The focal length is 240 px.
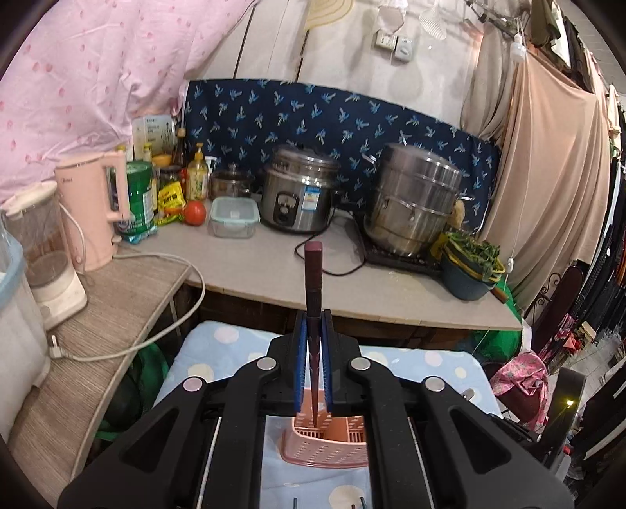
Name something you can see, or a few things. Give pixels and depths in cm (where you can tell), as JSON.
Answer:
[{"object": "dark maroon chopstick", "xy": [313, 282]}, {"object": "pink utensil caddy", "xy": [325, 447], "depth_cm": 19.1}]

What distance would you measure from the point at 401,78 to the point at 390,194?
2.191ft

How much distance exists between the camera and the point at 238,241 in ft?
2.211

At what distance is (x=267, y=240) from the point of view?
2.344ft

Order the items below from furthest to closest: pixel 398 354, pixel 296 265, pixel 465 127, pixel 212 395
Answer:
pixel 465 127 > pixel 296 265 > pixel 398 354 > pixel 212 395

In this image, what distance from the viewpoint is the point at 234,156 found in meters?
0.953

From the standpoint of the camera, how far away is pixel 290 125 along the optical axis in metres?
0.860

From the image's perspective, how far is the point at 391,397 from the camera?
0.061m

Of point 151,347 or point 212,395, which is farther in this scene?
point 151,347

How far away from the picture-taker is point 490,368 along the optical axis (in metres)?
0.765

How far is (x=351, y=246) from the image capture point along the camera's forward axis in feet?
2.648

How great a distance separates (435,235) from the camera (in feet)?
2.303

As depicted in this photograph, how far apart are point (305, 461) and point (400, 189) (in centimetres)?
66.6

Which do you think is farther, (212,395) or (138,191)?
(138,191)

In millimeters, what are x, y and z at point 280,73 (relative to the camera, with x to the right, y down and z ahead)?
(-146, -786, 830)

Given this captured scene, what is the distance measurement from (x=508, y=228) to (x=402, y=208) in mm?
672

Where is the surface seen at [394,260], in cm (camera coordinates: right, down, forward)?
(24.8, 2.0, 70.7)

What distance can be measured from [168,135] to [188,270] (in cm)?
70.2
